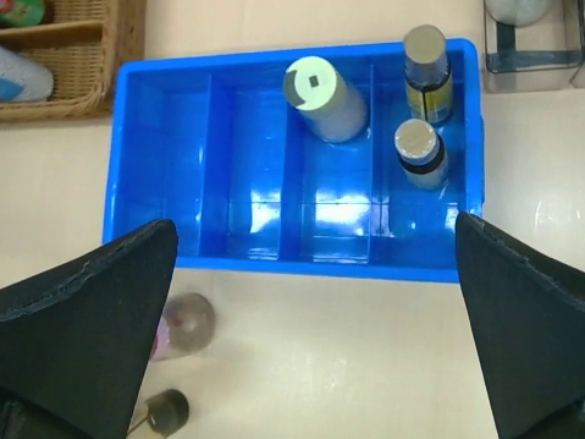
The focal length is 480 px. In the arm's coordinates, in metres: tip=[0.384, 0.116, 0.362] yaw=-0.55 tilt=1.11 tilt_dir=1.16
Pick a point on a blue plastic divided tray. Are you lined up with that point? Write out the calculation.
Blue plastic divided tray: pixel (213, 153)
Going straight down, the gripper lands at: (418, 254)
Offset right in the picture ≈ -0.195 m
Offset up in the picture ≈ 0.101 m
Picture right, in the arm's axes = (cos(yaw), sin(yaw)) = (cos(-0.55), sin(-0.55)) = (0.853, -0.523)
Picture up, in the arm's axes = (-sin(yaw), cos(yaw)) = (0.523, 0.853)
Move = offset right * picture right + offset up * picture up = -0.195 * (0.853, -0.523) + 0.101 * (0.523, 0.853) = (-0.114, 0.188) m
Target = tip + move = (0.384, 0.116) + (-0.114, 0.188) = (0.270, 0.304) m
Length of the move = sqrt((-0.114)^2 + 0.188^2) = 0.220 m
Lined up (within 0.02 m)? 0.220 >= 0.02, so no
